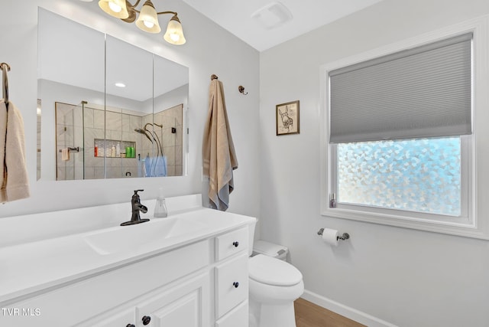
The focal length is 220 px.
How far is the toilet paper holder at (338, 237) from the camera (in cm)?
173.8
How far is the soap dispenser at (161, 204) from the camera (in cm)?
130.1
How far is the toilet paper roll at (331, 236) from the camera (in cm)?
174.3
